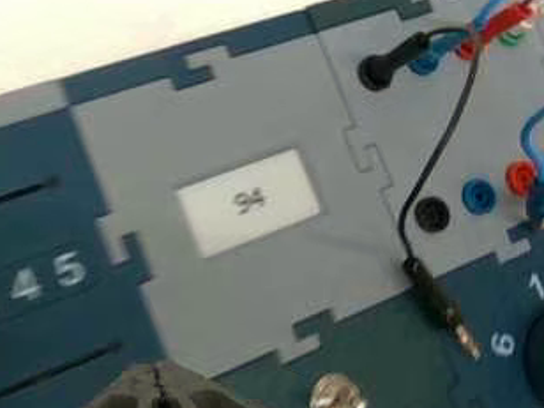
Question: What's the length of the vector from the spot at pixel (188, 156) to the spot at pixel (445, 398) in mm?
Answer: About 127 millimetres

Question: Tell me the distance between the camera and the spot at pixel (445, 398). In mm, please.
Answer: About 289 millimetres

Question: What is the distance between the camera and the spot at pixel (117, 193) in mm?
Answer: About 249 millimetres

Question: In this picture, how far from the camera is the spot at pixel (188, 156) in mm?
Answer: About 263 millimetres

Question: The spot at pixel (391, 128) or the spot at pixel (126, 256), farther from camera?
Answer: The spot at pixel (391, 128)

